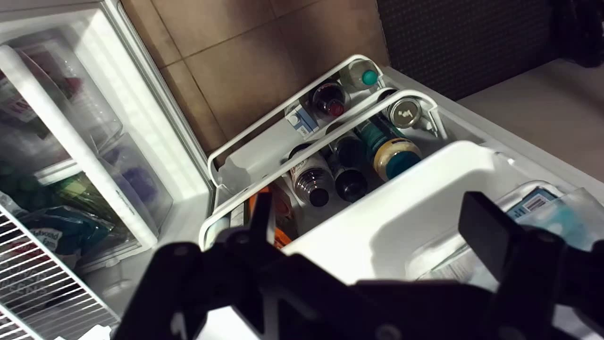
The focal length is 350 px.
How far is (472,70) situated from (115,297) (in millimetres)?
1494

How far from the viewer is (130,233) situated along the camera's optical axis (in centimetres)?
110.1

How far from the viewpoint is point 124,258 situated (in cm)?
111.2

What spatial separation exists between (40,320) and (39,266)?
123 mm

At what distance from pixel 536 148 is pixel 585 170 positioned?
0.472m

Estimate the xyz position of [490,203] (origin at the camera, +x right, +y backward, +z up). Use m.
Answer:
(0.077, -0.143, -0.014)

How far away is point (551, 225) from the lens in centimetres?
38.3

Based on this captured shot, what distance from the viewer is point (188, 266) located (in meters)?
0.100

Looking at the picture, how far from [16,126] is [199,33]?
0.596m

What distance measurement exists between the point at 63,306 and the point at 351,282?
0.662 metres

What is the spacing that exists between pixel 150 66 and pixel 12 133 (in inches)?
16.40

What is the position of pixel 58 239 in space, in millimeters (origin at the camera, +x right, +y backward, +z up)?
(-676, -952, -188)

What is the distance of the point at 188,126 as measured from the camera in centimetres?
123.8

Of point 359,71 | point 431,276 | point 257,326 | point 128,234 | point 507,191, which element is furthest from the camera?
point 128,234

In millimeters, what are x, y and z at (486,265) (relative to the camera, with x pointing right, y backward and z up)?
(73, -139, -38)

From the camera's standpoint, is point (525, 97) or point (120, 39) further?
point (525, 97)

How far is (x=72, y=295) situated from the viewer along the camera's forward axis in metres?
0.787

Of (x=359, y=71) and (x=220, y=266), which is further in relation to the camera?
(x=359, y=71)

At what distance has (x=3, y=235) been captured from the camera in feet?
2.241

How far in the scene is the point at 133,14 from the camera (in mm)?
1108

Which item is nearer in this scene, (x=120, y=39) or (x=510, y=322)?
(x=510, y=322)

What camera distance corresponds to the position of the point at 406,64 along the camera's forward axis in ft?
4.438

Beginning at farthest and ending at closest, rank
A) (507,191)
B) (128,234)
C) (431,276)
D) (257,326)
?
1. (128,234)
2. (507,191)
3. (431,276)
4. (257,326)
